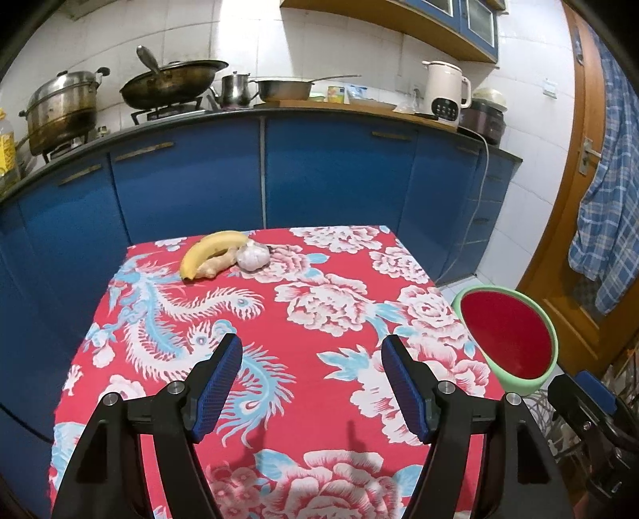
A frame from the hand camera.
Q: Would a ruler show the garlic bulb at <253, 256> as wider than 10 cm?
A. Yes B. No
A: B
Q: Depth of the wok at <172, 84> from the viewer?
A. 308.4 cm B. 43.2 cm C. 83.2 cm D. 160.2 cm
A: B
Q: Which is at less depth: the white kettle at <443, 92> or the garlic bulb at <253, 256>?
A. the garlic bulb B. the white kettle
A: A
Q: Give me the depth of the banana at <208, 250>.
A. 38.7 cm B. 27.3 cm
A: A
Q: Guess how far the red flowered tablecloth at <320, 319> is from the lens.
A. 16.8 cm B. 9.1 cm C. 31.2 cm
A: C
